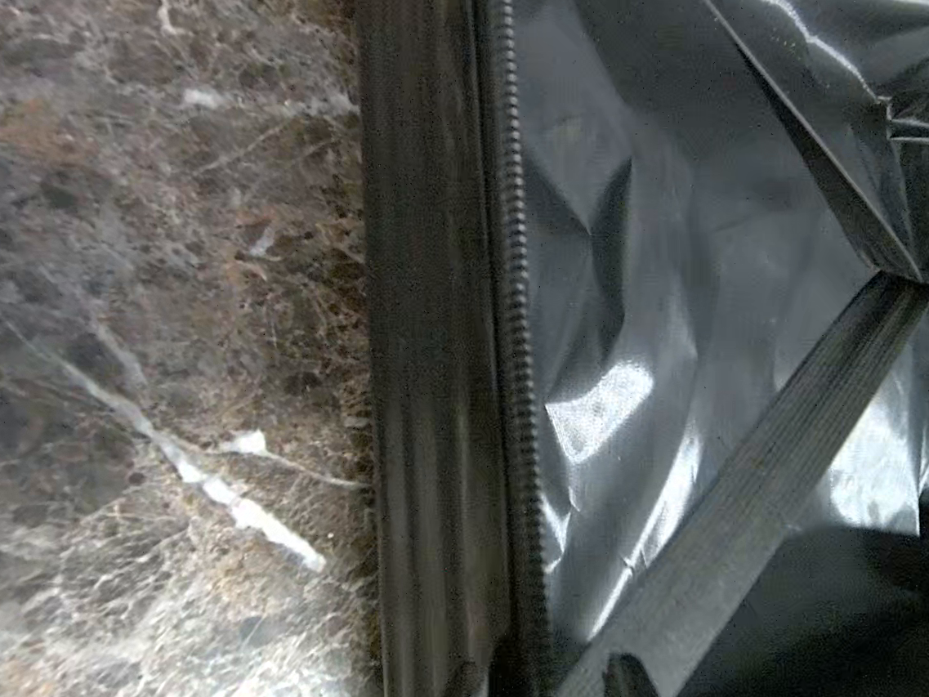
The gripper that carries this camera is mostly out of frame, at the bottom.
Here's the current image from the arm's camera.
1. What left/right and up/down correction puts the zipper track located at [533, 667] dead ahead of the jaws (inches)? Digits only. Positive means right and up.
[-0.1, 0.4]
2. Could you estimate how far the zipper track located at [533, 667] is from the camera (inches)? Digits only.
3.4
